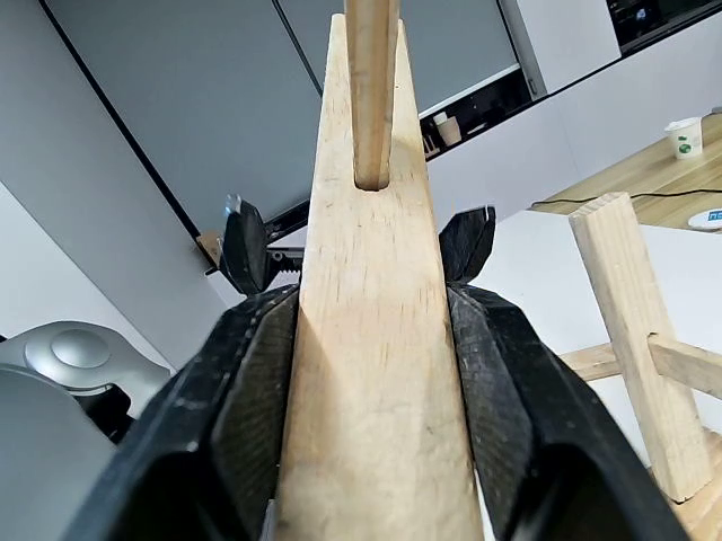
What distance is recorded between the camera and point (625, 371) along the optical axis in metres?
0.241

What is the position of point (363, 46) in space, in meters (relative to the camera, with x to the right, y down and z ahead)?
(-0.001, -0.052, 0.077)

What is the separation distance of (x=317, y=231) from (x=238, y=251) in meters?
0.031

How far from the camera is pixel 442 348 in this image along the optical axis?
8.4 centimetres

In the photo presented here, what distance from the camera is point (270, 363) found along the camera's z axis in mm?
72

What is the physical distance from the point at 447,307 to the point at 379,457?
0.040 meters

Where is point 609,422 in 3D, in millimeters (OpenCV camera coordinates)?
(37, 21, 52)

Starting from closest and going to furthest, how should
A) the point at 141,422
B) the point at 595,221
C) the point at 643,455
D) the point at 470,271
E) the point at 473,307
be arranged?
the point at 141,422 < the point at 473,307 < the point at 470,271 < the point at 595,221 < the point at 643,455

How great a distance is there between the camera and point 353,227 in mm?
107

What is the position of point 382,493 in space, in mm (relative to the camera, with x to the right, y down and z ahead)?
(3, 43, 69)

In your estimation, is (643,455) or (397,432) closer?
(397,432)

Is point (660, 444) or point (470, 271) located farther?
point (660, 444)

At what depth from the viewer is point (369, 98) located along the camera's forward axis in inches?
3.47

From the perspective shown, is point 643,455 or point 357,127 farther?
point 643,455

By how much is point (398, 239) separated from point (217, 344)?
6.0cm

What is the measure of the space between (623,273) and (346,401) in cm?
23.0

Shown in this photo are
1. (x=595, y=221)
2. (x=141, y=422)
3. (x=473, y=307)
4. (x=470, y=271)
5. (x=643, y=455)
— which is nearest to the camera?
(x=141, y=422)

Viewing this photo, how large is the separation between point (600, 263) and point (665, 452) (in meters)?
0.146

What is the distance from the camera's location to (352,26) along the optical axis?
74 millimetres

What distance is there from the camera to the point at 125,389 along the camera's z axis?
0.961 feet

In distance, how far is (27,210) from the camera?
3.297 ft

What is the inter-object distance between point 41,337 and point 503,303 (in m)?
0.364

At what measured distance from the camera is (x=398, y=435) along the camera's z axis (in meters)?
0.075
